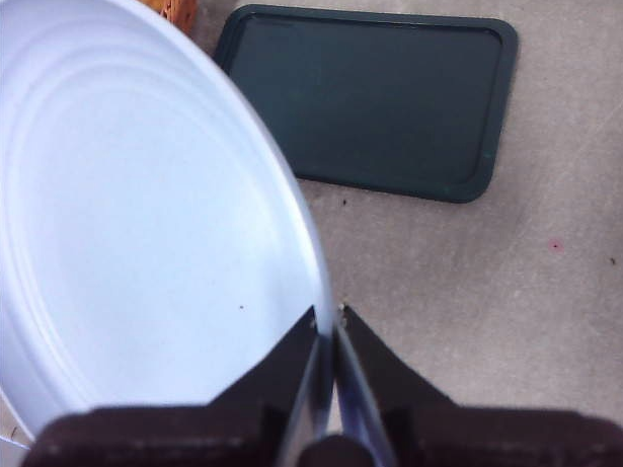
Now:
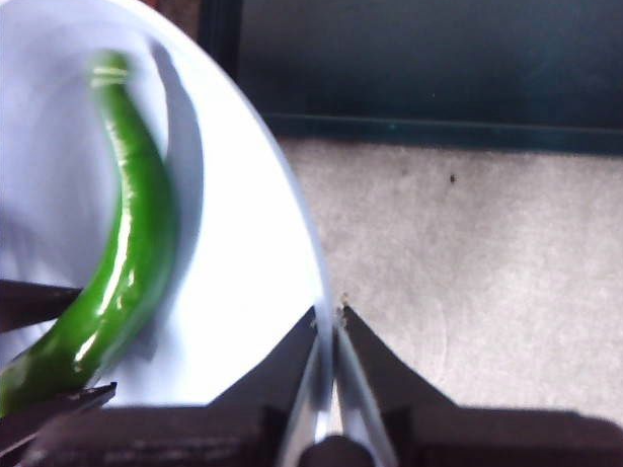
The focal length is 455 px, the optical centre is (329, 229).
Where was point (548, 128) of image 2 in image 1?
[396, 179]
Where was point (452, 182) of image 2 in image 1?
[344, 204]
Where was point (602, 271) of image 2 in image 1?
[417, 256]
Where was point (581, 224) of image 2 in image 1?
[409, 230]
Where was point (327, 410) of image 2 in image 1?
moved
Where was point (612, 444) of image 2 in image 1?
on the gripper
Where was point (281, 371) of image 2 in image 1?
on the gripper
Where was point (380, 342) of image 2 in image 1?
on the gripper
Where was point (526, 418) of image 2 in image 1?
on the gripper
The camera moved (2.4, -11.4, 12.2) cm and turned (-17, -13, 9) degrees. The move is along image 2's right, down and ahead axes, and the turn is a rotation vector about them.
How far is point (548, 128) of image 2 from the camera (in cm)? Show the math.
In image 1: (396, 179)
Lens distortion: small
With the camera's turn undone = (396, 179) rotated by (17, 13, -9) degrees = (497, 4)
Parallax in y = 4 - 128 = -124 px
Pixels from centre = 4 - 229 = -225 px
Depth = (focal length * move down - pixels from centre * move ahead) / parallax = (455 * (-11.4) - (-225) * 12.2) / (-124) = (-5187 - (-2745)) / (-124) = -2442 / (-124) = 19.7 cm
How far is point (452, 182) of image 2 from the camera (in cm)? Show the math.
In image 1: (344, 204)
Lens distortion: small
With the camera's turn undone = (344, 204) rotated by (17, 13, -9) degrees = (439, 48)
Parallax in y = 48 - 182 = -134 px
Pixels from centre = 48 - 229 = -181 px
Depth = (focal length * move down - pixels from centre * move ahead) / parallax = (455 * (-11.4) - (-181) * 12.2) / (-134) = (-5187 - (-2208.2)) / (-134) = -2978.8 / (-134) = 22.2 cm
